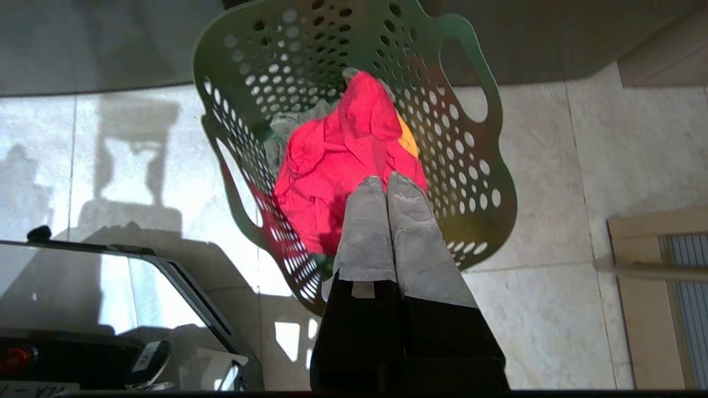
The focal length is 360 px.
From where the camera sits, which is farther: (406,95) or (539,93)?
(539,93)

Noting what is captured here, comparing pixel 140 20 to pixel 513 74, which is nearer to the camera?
pixel 140 20

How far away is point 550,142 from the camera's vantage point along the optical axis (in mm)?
788

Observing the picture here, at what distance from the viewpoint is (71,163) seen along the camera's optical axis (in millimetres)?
668

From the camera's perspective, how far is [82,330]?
1.304ft

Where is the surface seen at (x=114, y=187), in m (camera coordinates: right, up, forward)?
(-0.457, 0.025, 0.670)

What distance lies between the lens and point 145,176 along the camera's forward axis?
0.676m

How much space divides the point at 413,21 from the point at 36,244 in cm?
52.2

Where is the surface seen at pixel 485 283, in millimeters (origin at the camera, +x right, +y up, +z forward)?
(264, -171, 725)

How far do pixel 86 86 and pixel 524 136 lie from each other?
87.8cm

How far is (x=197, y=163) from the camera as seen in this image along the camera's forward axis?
2.244 feet

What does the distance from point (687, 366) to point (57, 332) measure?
948 millimetres

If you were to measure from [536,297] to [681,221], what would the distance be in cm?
27.6

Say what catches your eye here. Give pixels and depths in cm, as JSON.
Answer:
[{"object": "basket", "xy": [476, 183], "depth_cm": 47.1}, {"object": "red cloth", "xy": [331, 166], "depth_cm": 50.4}]

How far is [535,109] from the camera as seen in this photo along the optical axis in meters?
0.796

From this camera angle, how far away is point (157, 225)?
2.187 feet

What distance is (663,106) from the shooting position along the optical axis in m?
0.832
